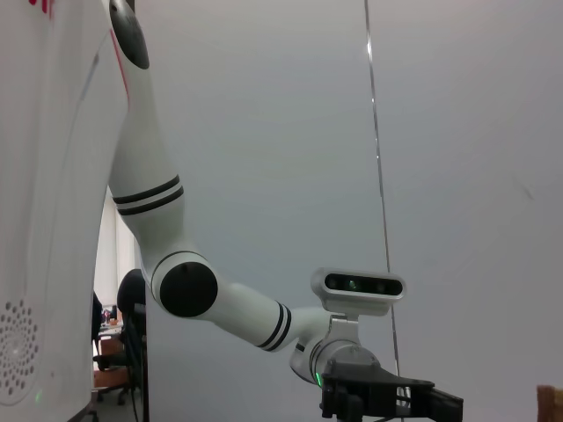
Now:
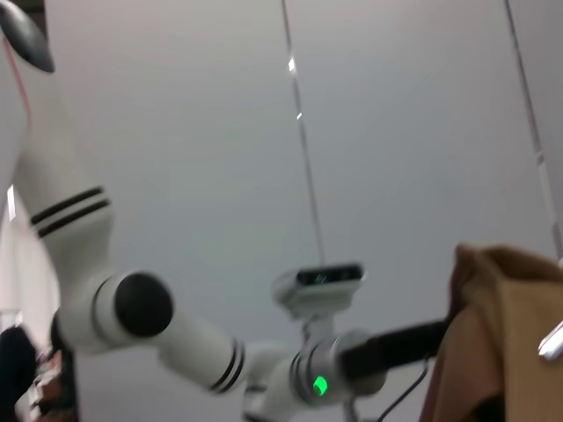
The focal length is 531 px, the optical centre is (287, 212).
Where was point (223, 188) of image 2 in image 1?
[293, 175]
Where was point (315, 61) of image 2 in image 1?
[395, 52]
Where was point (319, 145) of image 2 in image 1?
[393, 138]
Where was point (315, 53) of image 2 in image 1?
[396, 43]
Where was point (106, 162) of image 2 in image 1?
[184, 143]
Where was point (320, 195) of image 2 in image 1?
[390, 189]
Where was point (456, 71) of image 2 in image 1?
[543, 69]
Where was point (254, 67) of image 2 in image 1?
[333, 56]
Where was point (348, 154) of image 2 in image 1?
[422, 149]
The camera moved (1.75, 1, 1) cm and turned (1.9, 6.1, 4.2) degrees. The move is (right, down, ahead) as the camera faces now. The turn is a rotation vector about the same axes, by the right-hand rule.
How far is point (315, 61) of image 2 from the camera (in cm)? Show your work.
Same point in image 1: (395, 52)
Lens distortion: small
Corrected for the turn = (395, 52) rotated by (-1.9, -6.1, -4.2) degrees = (325, 68)
Shift in x = 325 − 315 = 10 px
Pixels from centre = 325 − 287 = 38 px
Depth = (focal length × move right − pixels from centre × move ahead) / shift = (531 × 1.75 − 38 × 1) / 10 = (929.25 − 38) / 10 = 891.25 / 10 = 89.1 cm
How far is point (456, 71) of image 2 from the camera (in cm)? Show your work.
Same point in image 1: (543, 69)
Lens distortion: small
Corrected for the turn = (543, 69) rotated by (-1.9, -6.1, -4.2) degrees = (465, 78)
Shift in x = 465 − 456 = 9 px, too small to triangulate
Depth by eye ≈ 90.1 cm
